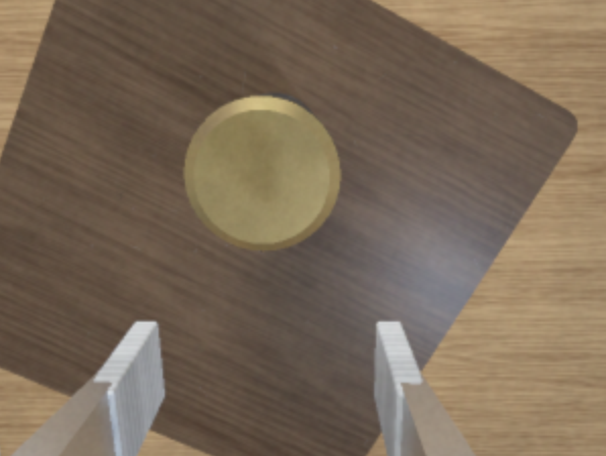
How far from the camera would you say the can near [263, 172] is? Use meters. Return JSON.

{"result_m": 0.156}

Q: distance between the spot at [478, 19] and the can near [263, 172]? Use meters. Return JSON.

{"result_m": 0.188}

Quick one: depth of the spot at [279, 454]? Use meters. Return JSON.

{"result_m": 0.350}

